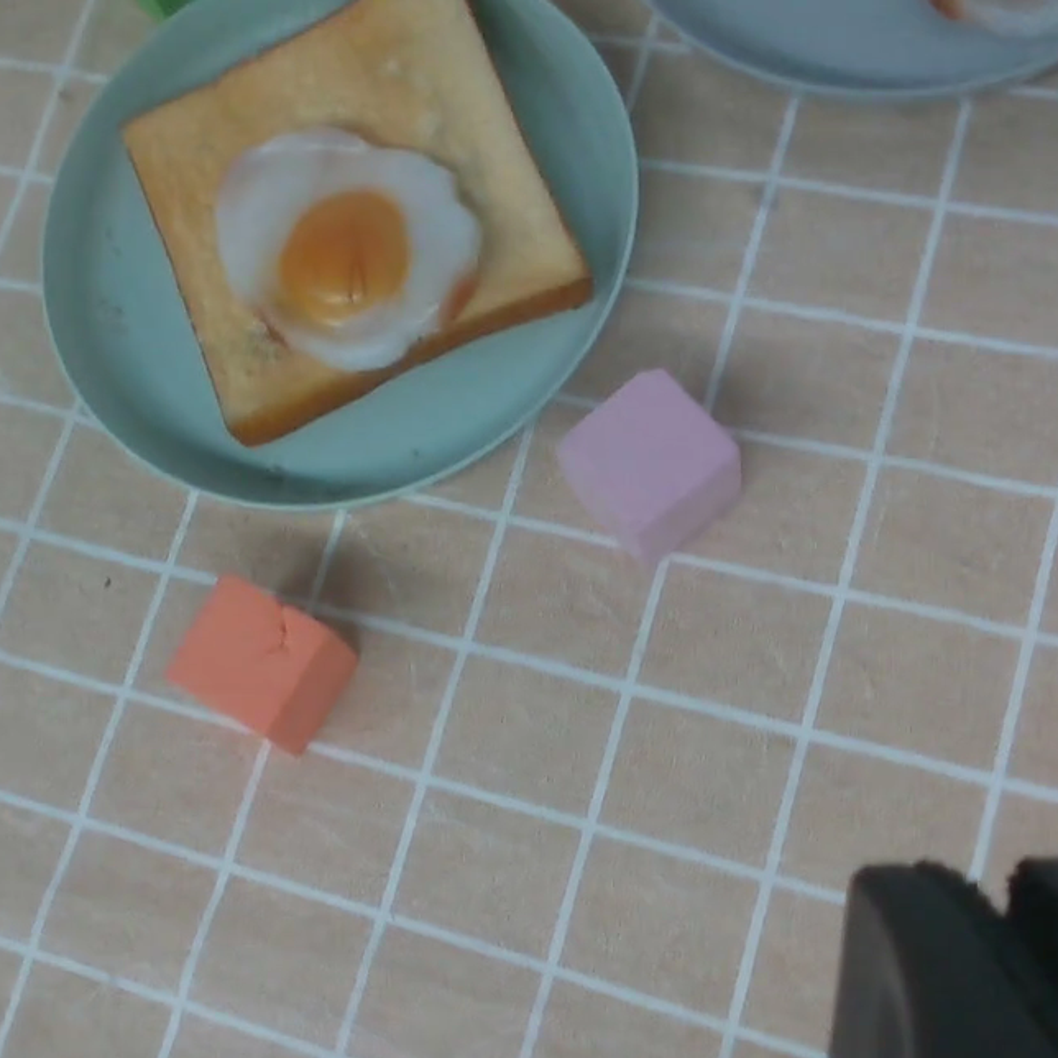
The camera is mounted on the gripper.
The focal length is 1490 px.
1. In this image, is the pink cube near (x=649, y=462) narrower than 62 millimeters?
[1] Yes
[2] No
1
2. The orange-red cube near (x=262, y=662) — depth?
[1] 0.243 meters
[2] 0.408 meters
2
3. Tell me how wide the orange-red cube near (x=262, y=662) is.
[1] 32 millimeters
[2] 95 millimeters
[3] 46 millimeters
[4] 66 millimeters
3
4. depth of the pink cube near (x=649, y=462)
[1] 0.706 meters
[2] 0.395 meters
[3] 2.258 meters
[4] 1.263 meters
2
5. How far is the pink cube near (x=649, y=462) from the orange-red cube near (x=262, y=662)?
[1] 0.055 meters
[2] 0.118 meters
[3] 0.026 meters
2
